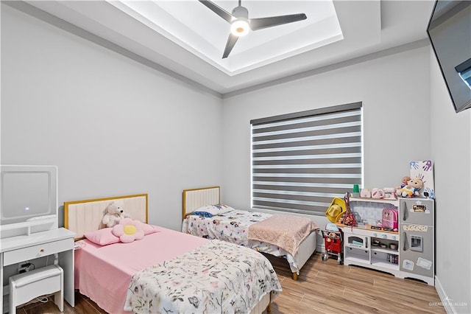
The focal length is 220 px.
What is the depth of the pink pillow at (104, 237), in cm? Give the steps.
Endpoints: (84, 236), (112, 229)
Physical size ~ 32.6 cm
Size in pixels = sqrt((112 - 84)**2 + (236 - 229)**2) = 29 px
Depth = focal length * physical size / size in pixels = 220 * 32.6 / 29 = 247.3 cm
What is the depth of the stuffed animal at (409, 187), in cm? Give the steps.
Endpoints: (396, 189), (422, 189)
Physical size ~ 32.3 cm
Size in pixels = 422 - 396 = 26 px
Depth = focal length * physical size / size in pixels = 220 * 32.3 / 26 = 273.3 cm
